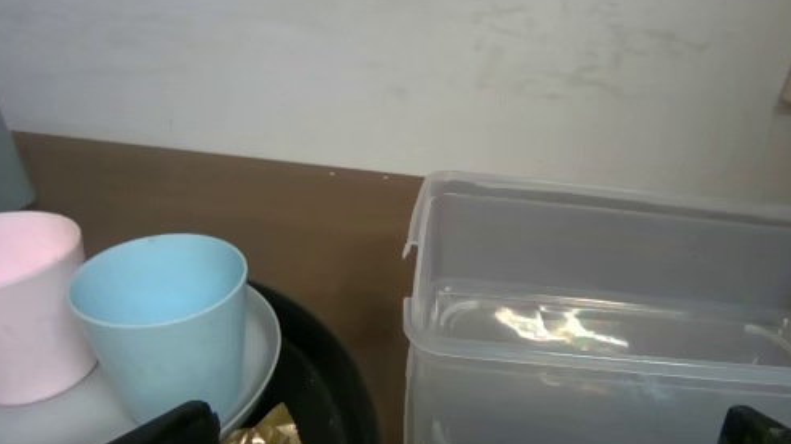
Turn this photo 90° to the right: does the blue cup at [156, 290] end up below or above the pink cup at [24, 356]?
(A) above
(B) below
B
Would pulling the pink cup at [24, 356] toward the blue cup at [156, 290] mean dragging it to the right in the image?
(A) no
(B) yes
B
